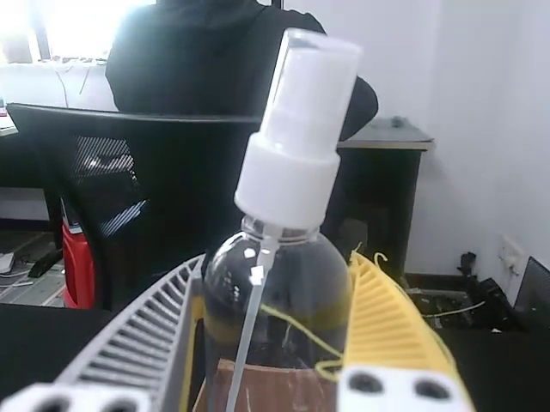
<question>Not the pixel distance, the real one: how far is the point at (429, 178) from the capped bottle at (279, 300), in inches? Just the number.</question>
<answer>57.8</answer>
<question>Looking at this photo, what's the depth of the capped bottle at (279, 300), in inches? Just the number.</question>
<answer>4.1</answer>
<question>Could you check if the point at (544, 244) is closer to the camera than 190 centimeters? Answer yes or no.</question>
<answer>yes</answer>
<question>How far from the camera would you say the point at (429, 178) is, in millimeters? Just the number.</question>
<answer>1442</answer>
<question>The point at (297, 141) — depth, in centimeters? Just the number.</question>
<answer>10.0</answer>
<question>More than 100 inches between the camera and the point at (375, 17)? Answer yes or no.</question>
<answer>no</answer>
